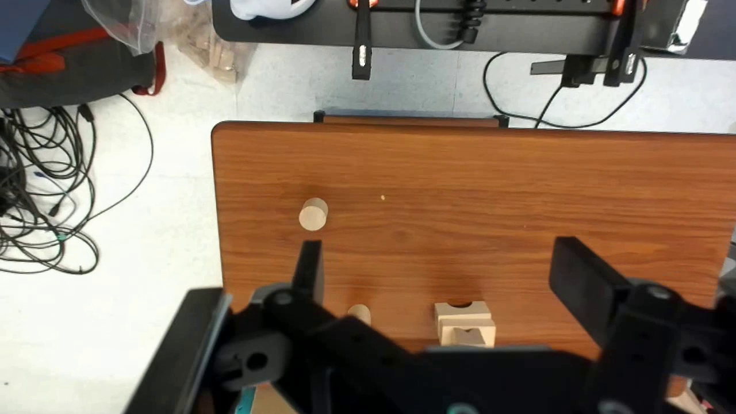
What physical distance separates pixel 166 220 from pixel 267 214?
961mm

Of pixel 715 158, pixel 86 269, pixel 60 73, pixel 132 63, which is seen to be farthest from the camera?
pixel 86 269

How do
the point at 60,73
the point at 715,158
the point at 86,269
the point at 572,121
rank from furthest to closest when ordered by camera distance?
the point at 86,269
the point at 572,121
the point at 60,73
the point at 715,158

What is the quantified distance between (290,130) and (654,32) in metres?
0.39

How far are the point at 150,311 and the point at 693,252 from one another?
1.47 metres

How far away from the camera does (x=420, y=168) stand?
18.05 inches

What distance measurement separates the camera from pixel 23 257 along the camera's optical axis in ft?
4.42

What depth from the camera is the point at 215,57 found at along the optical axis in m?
1.09

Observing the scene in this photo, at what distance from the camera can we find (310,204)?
17.80 inches

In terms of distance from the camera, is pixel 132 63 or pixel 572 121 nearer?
pixel 132 63

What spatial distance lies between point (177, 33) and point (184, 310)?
1162 mm

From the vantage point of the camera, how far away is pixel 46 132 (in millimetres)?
1211

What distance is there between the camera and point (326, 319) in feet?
0.33

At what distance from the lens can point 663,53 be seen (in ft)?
1.44

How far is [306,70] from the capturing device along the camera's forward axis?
1141 mm

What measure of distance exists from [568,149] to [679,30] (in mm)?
156

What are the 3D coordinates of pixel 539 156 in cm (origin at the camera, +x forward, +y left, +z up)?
(45.2, -18.2, 5.6)

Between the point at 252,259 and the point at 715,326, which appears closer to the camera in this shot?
the point at 715,326

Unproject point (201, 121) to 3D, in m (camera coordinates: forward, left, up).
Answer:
(1.197, 0.474, 0.247)

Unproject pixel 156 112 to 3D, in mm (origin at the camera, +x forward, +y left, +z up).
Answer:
(1195, 601, 270)

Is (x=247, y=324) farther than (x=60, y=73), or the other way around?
(x=60, y=73)

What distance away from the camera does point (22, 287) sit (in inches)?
54.35

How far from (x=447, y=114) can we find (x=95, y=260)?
1184 mm
